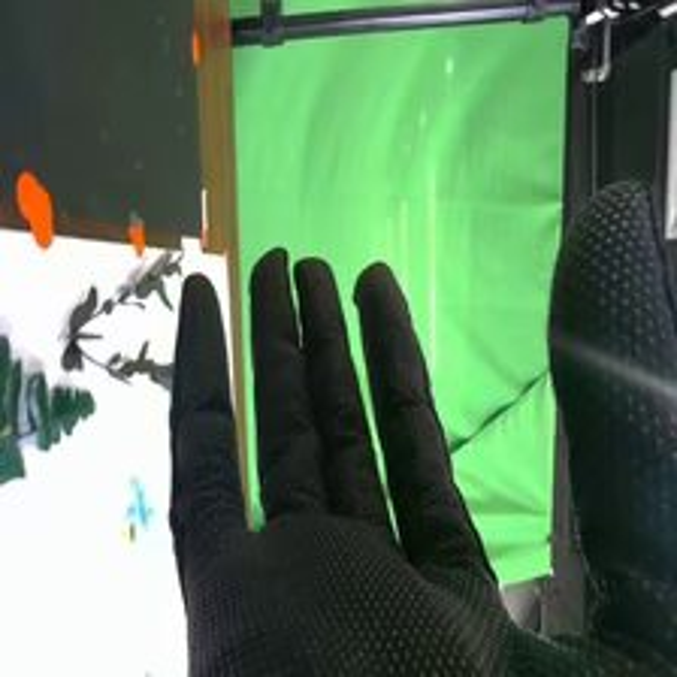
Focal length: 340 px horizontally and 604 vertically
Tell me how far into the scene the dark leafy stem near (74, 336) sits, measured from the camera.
The dark leafy stem near (74, 336) sits about 0.19 m away.
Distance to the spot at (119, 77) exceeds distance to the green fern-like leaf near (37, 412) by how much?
About 0.06 m.
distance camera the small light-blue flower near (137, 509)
About 0.24 m.
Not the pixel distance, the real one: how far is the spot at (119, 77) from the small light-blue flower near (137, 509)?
Just about 0.17 m.
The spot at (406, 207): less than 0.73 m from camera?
no
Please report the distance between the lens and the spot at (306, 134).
Close to 1.22 m.
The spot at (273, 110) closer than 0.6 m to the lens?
no
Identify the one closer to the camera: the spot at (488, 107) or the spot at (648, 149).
The nearer one is the spot at (488, 107).
